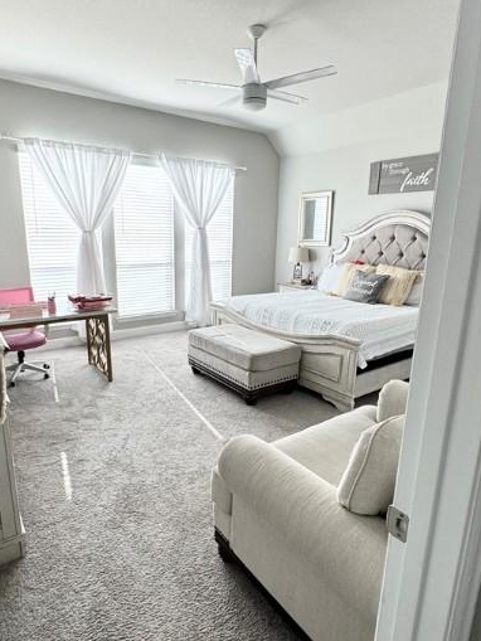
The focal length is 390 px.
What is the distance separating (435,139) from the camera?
4103 mm

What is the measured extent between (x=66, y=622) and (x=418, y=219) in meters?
4.46

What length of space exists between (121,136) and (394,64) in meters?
2.91

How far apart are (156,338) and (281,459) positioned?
385cm

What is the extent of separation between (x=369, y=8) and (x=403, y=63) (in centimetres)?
101

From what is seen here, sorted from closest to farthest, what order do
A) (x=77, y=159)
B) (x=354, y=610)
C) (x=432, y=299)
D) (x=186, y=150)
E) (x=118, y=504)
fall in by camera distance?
(x=432, y=299) < (x=354, y=610) < (x=118, y=504) < (x=77, y=159) < (x=186, y=150)

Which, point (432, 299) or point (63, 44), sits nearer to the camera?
point (432, 299)

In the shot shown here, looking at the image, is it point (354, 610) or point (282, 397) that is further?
point (282, 397)

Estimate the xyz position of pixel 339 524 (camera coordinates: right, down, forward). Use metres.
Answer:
(0.29, 0.60, 1.16)

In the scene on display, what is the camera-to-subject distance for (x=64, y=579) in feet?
5.22

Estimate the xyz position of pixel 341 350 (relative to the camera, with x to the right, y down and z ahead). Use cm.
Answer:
(79, 24, 315)

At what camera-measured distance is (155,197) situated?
16.1 feet

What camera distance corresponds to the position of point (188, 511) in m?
2.01

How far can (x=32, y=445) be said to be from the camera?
8.28 ft

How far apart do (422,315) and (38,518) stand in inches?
82.4

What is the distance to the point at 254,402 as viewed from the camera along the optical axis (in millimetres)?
3246

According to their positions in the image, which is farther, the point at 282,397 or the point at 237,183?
the point at 237,183

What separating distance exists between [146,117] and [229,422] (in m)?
3.77

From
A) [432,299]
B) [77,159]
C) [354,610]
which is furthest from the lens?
[77,159]

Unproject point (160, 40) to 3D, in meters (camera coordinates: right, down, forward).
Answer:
(-0.62, -2.13, 2.90)

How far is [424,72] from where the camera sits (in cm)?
356

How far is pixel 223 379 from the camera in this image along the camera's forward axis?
3.44m

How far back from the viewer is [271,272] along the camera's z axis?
6255 mm
